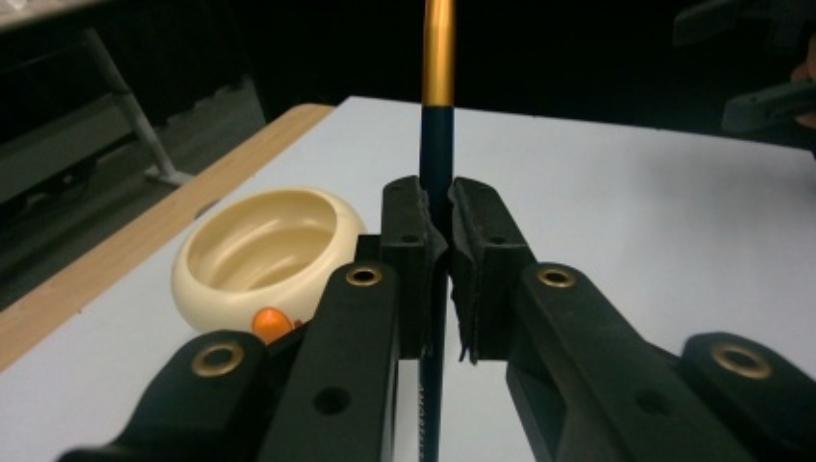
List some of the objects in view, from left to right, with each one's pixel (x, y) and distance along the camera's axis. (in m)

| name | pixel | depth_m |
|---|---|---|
| orange ball | [268, 324] | 0.183 |
| cream bowl | [280, 249] | 0.266 |

